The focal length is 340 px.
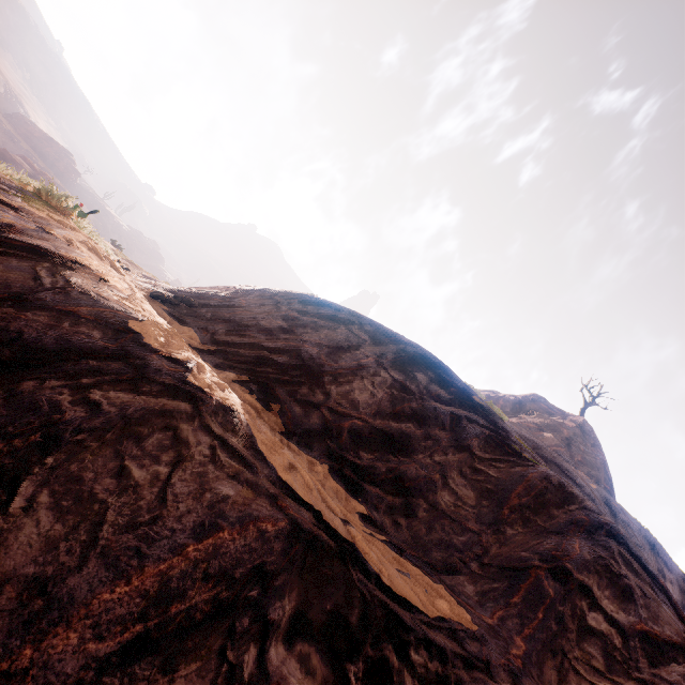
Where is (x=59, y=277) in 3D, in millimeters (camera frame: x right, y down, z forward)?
(-1899, -434, 2297)

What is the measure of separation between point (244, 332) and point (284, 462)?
3.26 metres

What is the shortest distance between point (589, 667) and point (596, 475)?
2487 centimetres

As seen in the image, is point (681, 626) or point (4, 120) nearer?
point (681, 626)

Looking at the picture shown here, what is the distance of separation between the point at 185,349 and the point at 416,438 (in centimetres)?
288

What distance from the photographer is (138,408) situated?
1710 mm

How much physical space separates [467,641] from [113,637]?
69.6 inches

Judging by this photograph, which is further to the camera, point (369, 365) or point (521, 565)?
point (369, 365)

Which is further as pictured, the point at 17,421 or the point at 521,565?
the point at 521,565

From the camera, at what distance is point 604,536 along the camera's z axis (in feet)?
10.6

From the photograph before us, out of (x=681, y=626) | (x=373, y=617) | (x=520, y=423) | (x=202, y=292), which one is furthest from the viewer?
(x=520, y=423)

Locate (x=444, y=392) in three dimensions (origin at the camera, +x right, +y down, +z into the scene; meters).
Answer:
(1.54, 0.75, 5.17)

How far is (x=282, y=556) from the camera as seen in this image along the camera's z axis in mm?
1541

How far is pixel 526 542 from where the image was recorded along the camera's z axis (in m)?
3.10

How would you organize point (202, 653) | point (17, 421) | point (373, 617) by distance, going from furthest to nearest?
point (373, 617)
point (17, 421)
point (202, 653)

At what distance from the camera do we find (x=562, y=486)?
3848mm

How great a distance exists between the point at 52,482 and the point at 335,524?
1381 millimetres

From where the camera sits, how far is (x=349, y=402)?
4.14m

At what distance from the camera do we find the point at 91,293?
231cm

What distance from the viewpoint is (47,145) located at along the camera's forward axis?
200 ft

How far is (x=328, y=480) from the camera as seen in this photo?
117 inches

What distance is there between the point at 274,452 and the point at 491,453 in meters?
3.25

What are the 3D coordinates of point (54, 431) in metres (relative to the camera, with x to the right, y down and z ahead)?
(-1.24, 0.39, 1.48)
